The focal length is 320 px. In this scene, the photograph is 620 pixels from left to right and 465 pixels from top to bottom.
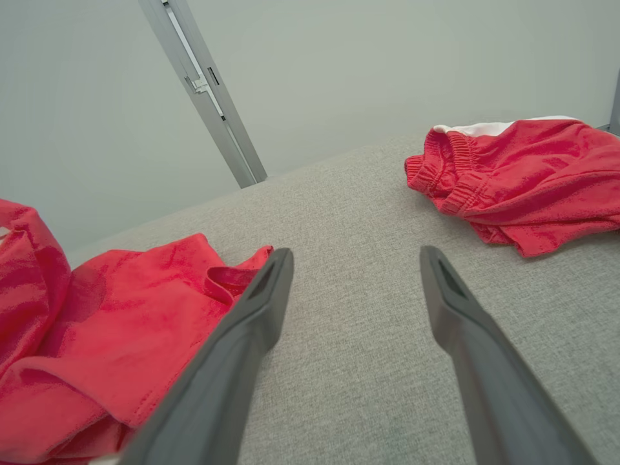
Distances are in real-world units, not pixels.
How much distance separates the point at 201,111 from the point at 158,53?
0.127 metres

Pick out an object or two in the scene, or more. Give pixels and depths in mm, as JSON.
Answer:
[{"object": "garment", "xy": [61, 336], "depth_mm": 267}]

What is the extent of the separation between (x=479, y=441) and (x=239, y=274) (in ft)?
0.600

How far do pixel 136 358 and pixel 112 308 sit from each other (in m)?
0.113

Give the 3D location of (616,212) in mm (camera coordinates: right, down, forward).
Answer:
(187, -12, 171)

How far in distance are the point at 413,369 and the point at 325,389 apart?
0.050 m

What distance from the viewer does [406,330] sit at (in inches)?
7.32

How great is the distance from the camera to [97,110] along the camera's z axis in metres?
0.678

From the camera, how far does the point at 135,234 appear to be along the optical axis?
43.7 centimetres

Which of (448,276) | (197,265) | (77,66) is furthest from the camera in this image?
(77,66)

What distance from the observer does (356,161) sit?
0.400 m

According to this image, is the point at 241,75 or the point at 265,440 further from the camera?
the point at 241,75

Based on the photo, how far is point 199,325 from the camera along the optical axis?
210 millimetres

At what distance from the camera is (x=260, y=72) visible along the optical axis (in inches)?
26.32

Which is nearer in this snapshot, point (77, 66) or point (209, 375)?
point (209, 375)

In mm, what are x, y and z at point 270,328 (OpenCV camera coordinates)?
(-10, 25, 84)

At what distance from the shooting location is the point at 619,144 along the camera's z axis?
0.698 ft

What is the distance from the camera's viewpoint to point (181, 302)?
0.232 meters
